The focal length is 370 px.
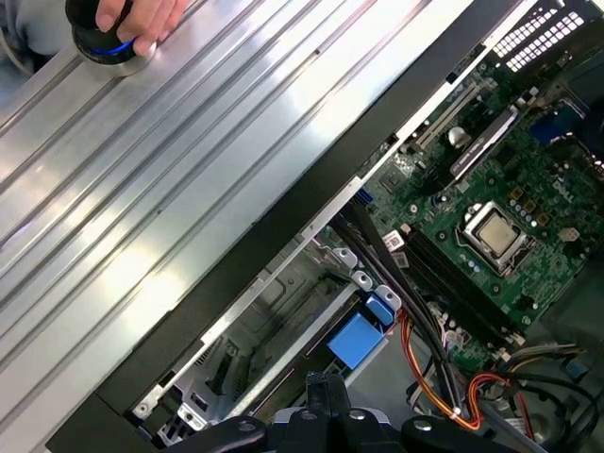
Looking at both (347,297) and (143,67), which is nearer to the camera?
(347,297)

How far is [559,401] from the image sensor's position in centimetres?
37.6

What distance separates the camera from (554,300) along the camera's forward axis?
37.5cm

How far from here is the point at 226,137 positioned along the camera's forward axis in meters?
0.37

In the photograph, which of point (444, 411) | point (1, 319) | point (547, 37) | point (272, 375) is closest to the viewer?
point (272, 375)

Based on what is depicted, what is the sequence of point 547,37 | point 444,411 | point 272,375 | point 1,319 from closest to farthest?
point 272,375, point 444,411, point 547,37, point 1,319

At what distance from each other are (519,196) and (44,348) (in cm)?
48.5

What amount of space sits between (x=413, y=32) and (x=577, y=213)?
0.827ft

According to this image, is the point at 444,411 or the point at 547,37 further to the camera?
the point at 547,37

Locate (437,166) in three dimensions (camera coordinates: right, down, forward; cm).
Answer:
(13.4, -6.4, 36.9)

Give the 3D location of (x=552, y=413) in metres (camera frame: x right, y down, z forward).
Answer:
(0.255, 0.186, 0.376)

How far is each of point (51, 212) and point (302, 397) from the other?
0.994 feet

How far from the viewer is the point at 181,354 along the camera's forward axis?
0.19 metres

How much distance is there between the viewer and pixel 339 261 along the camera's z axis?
0.23 meters

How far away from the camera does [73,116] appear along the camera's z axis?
359 millimetres

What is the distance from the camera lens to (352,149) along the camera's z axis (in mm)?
200

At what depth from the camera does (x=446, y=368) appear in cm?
29.6

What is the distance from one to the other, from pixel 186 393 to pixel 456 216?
291mm

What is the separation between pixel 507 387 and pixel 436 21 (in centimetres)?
37.2

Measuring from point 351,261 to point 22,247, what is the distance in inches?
12.91

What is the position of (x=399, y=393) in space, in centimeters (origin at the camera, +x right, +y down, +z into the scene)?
(9.8, 16.3, 37.4)

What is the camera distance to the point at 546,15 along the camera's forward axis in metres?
0.30

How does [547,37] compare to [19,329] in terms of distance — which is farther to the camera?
[19,329]
